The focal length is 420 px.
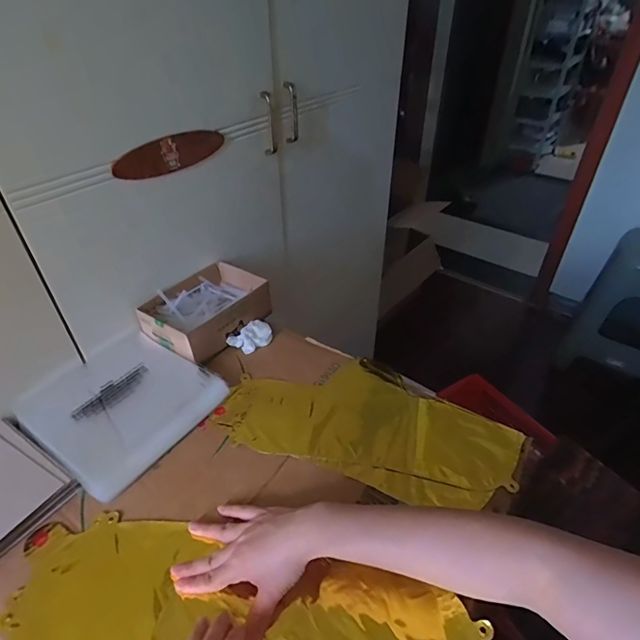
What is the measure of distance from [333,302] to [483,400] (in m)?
0.69

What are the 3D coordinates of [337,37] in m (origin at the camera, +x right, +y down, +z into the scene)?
(0.046, -0.750, 1.120)

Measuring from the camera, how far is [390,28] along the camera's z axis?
1.01 meters

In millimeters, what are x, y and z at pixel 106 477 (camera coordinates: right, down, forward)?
(-254, 187, 503)

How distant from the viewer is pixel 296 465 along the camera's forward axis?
51.7 cm

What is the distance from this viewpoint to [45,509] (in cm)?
47.8

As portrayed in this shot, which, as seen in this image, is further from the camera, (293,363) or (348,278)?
(348,278)

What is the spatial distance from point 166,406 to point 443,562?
400 mm

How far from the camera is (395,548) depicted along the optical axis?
1.209 feet

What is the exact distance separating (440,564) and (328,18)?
1.25 meters

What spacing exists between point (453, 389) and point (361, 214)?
0.63 m

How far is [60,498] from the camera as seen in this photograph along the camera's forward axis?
48.3 cm

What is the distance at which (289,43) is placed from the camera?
1.18 meters

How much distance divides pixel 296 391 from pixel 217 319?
17.3 cm

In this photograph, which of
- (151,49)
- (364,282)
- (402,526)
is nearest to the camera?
(402,526)

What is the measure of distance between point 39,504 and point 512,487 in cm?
55.2

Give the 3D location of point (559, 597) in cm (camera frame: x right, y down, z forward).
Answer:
(17.8, 20.6, 31.3)

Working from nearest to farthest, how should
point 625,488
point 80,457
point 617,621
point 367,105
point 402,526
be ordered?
1. point 617,621
2. point 402,526
3. point 80,457
4. point 625,488
5. point 367,105

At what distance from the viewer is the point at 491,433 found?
0.57 metres

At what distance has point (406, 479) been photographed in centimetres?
51.2

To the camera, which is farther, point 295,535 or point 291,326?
point 291,326

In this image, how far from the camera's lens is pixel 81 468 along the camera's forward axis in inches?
19.92
